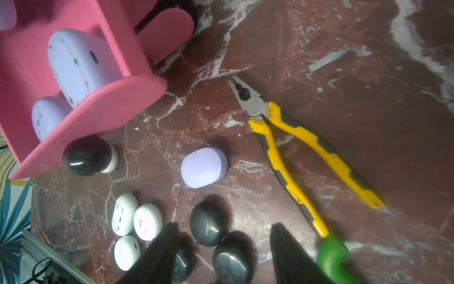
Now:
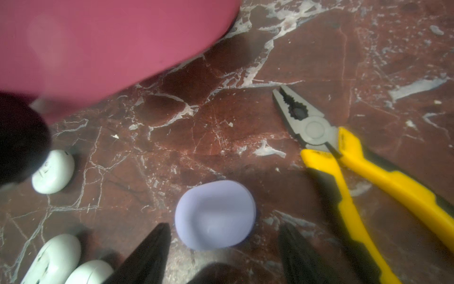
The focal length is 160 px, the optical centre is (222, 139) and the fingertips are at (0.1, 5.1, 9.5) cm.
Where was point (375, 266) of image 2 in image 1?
[285, 181]
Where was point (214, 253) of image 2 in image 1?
[208, 189]
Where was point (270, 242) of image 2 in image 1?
[238, 179]
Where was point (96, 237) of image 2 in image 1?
[143, 192]
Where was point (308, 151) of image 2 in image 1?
[251, 121]
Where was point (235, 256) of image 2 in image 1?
[220, 189]
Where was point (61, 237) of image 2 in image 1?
[124, 195]
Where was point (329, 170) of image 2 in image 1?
[262, 132]
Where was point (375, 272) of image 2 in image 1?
[285, 184]
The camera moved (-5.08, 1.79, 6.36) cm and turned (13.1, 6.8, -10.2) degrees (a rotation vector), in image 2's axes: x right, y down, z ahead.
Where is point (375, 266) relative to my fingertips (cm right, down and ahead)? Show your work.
Match in image 1: (285, 181)
Lens distortion: small
Without the rotation = (285, 181) rotated by (-13.1, -6.8, 10.2) degrees = (257, 231)
Disparity in x = 257 - 375 = -118 px
Pixels from centre = 257 - 222 = 35 px
Depth = (focal length * move right - pixels from centre * move ahead) / disparity = (160 * (-5.08) - 35 * 6.36) / (-118) = (-812.8 - 222.6) / (-118) = -1035.4 / (-118) = 8.8 cm
Right of the camera: about 8.4 cm
Down from the camera: about 6.6 cm
From the fingertips = (right, down, depth) - fingertips = (8.4, 6.6, 8.8) - (0.1, 5.1, 9.5) = (8.3, 1.5, -0.7) cm
If I closed now, would that point be between the fingertips? no
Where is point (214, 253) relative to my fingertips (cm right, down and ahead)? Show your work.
Match in image 1: (208, 189)
Lens distortion: small
Without the rotation = (208, 189) rotated by (-13.1, -6.8, 10.2) degrees = (173, 229)
Disparity in x = 173 - 214 = -41 px
Pixels from centre = 173 - 222 = -49 px
Depth = (focal length * move right - pixels from centre * move ahead) / disparity = (160 * (-5.08) - (-49) * 6.36) / (-41) = (-812.8 - (-311.64)) / (-41) = -501.16 / (-41) = 12.2 cm
Right of the camera: about -0.7 cm
Down from the camera: about 8.1 cm
From the fingertips = (right, down, depth) - fingertips = (-0.7, 8.1, 12.2) - (0.1, 5.1, 9.5) = (-0.8, 3.0, 2.7) cm
If I closed now, would that point be between the fingertips? no
